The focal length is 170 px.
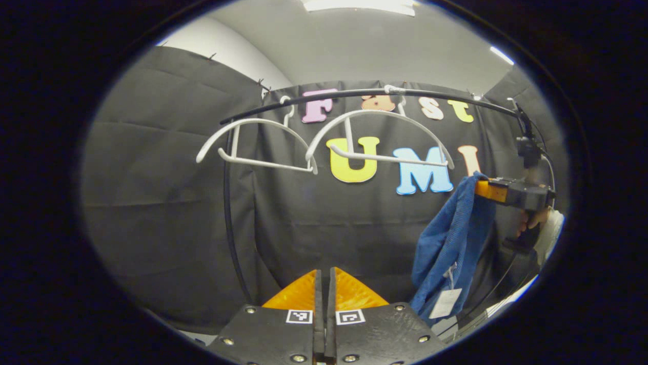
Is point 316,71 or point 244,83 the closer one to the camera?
point 244,83

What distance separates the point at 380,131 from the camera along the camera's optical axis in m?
0.924

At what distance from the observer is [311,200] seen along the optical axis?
914 millimetres

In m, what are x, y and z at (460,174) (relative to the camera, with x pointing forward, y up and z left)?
(0.739, 0.060, -0.828)

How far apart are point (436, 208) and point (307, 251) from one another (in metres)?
0.774

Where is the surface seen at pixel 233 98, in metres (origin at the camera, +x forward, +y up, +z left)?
(0.860, 0.658, 0.623)

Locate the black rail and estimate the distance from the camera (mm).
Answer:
(355, 94), 302 mm

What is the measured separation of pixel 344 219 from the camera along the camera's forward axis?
0.859 m

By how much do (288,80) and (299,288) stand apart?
118.82 inches

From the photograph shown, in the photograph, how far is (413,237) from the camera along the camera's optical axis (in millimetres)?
743

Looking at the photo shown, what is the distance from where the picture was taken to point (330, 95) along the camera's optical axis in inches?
12.23

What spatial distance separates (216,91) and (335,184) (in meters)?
1.023

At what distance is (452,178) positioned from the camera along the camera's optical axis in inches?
29.72

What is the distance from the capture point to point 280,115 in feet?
3.496

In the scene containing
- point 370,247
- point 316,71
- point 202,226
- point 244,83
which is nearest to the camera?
point 202,226

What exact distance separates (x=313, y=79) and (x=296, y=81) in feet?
1.051

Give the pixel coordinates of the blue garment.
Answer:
(447, 244)

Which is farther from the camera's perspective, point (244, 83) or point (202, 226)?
point (244, 83)

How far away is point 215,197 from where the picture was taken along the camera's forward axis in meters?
0.738
